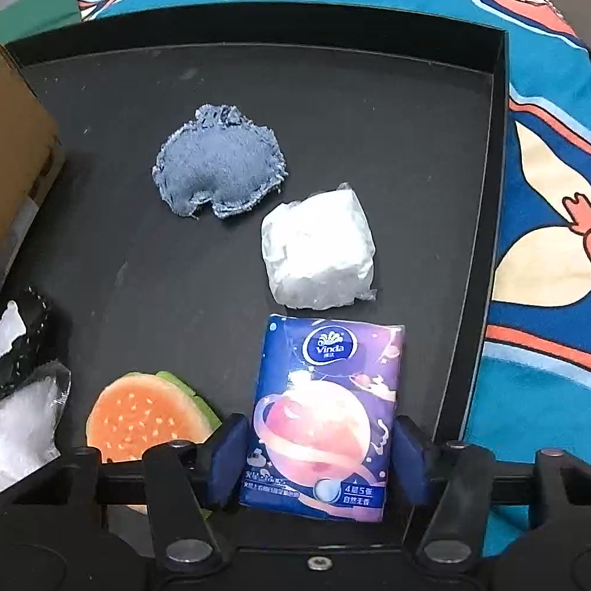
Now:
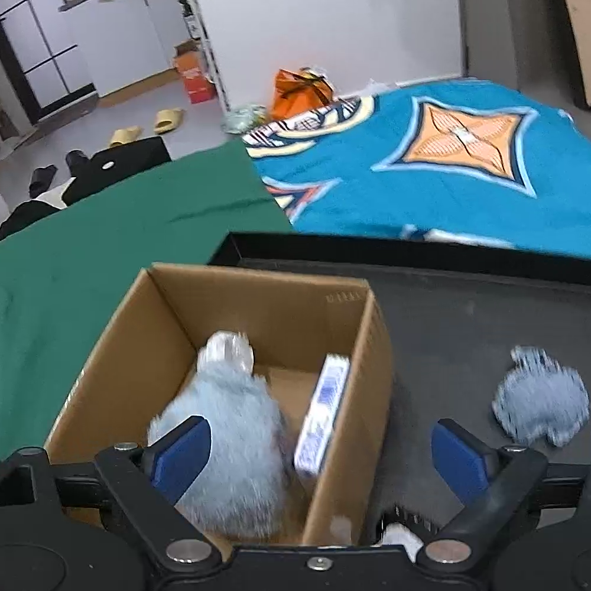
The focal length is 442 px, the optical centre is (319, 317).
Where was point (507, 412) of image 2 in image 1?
[163, 176]
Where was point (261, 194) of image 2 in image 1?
[71, 10]
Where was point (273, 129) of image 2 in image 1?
out of view
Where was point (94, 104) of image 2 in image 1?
out of view
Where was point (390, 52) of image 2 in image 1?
out of view
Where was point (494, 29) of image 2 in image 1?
out of view
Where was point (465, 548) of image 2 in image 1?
on the gripper
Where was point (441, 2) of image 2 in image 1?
out of view
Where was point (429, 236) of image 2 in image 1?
hidden
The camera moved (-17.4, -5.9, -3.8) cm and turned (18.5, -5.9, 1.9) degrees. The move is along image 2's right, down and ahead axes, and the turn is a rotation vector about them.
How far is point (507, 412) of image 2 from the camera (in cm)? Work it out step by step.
In image 1: (163, 176)
Lens distortion: too large to triangulate
Estimated depth ≈ 25.5 cm
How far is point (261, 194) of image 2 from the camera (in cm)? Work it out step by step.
In image 1: (71, 10)
Lens distortion: too large to triangulate
Estimated depth ≈ 48.9 cm
